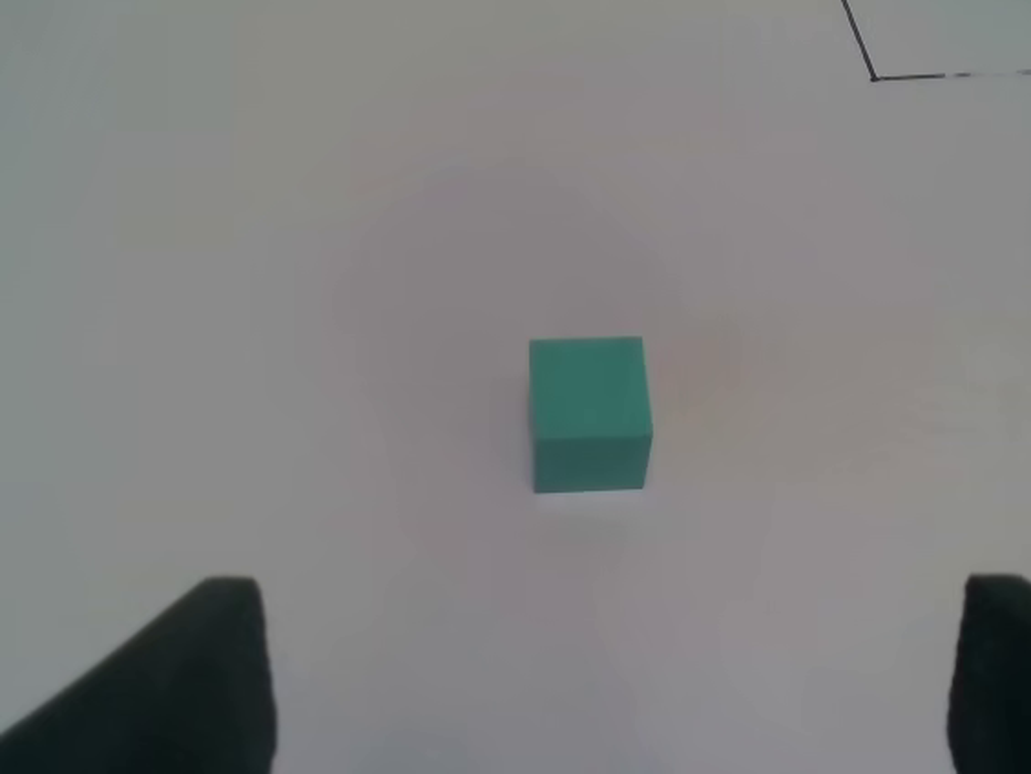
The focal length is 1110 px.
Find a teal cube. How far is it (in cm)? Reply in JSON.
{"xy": [590, 382], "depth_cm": 33.7}
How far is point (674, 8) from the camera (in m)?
0.50
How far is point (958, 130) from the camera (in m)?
0.46
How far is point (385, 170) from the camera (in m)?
0.44
